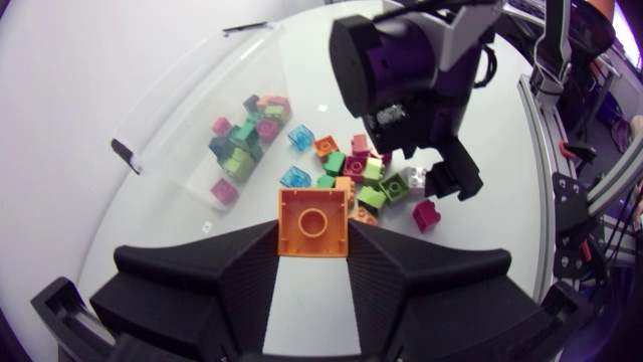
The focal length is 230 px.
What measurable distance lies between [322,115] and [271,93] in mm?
108

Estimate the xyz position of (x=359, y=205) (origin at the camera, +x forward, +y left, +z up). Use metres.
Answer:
(0.287, -0.061, -0.054)

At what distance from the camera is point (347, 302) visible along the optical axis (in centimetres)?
23.0

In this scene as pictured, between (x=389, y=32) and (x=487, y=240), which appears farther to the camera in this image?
(x=487, y=240)

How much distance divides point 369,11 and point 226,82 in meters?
0.716

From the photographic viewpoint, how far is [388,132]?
18.0 centimetres

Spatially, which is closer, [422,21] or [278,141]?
[422,21]

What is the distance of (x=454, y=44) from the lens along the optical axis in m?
0.118

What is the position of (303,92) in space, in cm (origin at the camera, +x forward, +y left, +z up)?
(46.4, 1.7, 15.2)

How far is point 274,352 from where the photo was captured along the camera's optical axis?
207mm

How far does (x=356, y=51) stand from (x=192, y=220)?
35.8 centimetres

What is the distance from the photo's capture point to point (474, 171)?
172mm

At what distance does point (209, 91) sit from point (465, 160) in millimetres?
271

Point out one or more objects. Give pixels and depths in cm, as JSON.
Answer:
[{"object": "container", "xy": [191, 91], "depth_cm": 36.4}]

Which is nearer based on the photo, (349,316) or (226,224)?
(349,316)

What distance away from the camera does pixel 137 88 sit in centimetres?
46.0

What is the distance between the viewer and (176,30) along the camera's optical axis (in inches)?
19.95

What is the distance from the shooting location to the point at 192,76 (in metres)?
0.357
